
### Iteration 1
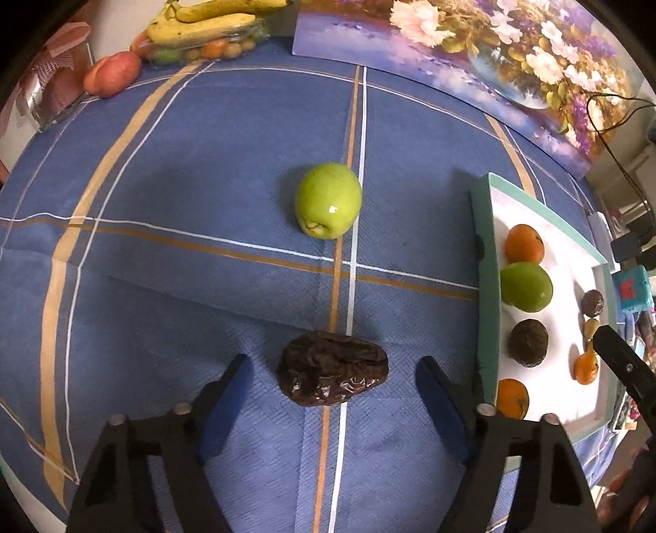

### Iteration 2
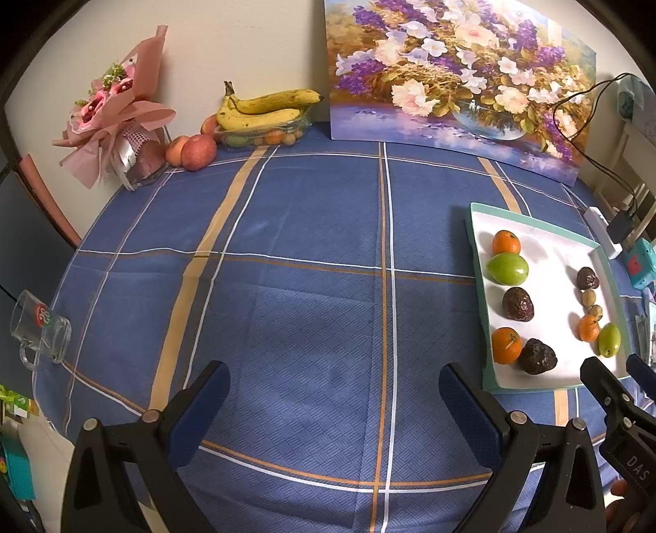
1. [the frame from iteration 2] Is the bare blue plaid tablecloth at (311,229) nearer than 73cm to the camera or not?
yes
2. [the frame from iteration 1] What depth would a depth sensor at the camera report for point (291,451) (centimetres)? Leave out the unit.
11.6
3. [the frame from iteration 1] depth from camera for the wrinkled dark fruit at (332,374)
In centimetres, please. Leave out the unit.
10.4
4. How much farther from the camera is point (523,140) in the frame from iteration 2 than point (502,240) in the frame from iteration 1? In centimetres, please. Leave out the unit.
14.6
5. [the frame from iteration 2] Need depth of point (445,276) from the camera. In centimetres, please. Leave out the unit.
25.4
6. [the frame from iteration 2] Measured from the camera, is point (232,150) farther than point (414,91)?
yes
